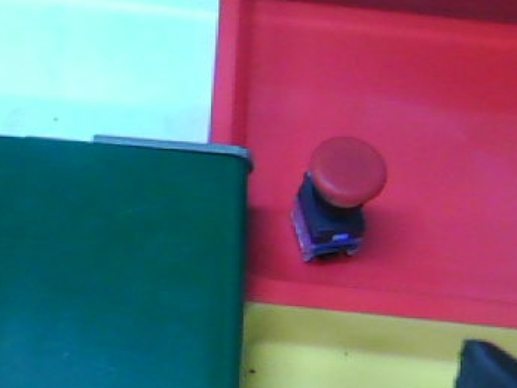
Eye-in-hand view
1. Which side edge of the frame is the red button @ <349, 168> farthest from: left or right?
left
2. If you stood beside the camera facing the same way as the lens, which side is the red button @ <349, 168> on, left or right?
right
